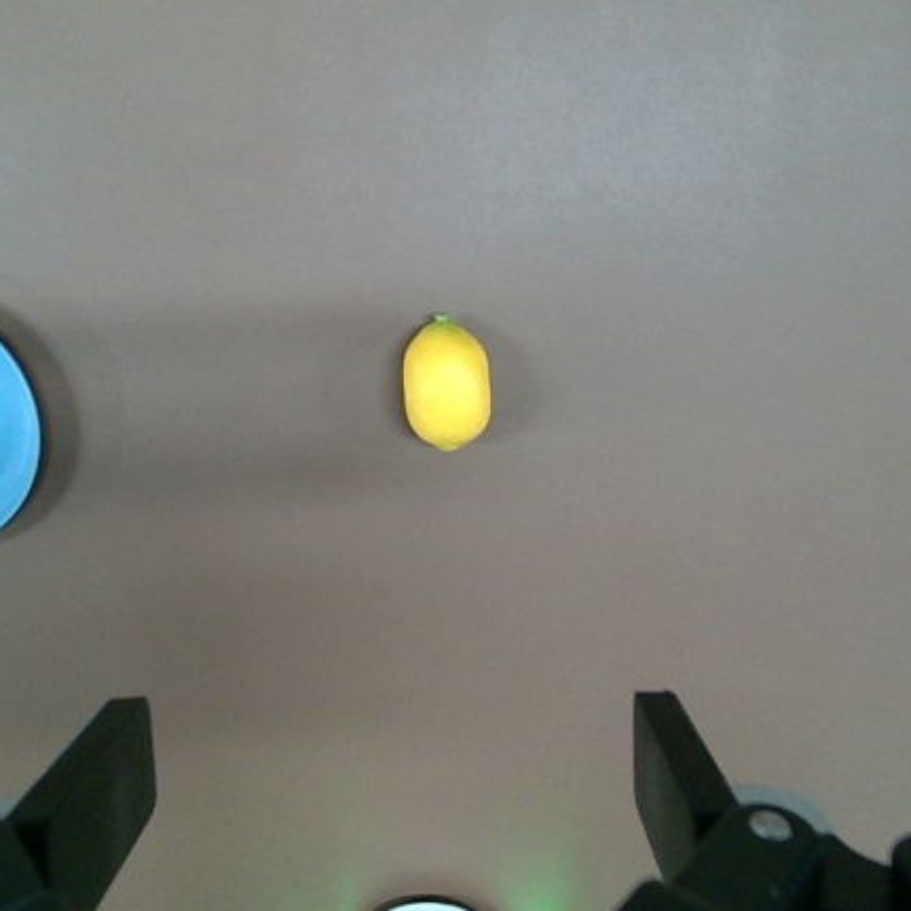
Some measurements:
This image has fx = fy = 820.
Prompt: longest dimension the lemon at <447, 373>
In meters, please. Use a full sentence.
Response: The real-world length of the lemon at <447, 373> comes to approximately 0.091 m.

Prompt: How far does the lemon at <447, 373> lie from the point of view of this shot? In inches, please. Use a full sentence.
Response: The lemon at <447, 373> is at a depth of 21.2 in.

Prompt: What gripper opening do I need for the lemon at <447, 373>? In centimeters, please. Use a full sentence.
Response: Measured across, the lemon at <447, 373> comes to 5.7 cm.

